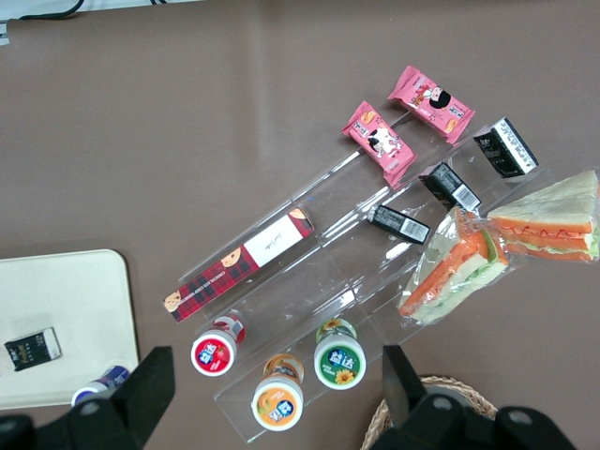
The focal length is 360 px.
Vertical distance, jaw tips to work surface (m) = 0.455
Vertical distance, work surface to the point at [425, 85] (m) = 0.064
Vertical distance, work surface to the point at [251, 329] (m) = 0.000
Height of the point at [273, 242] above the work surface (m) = 0.113
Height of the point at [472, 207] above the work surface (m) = 0.139
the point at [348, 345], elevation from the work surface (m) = 0.232
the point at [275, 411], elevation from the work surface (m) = 0.232
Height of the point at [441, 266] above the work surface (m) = 0.219
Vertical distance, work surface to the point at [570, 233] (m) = 0.248
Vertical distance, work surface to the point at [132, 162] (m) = 0.000
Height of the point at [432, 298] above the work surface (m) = 0.195
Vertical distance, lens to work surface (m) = 0.607
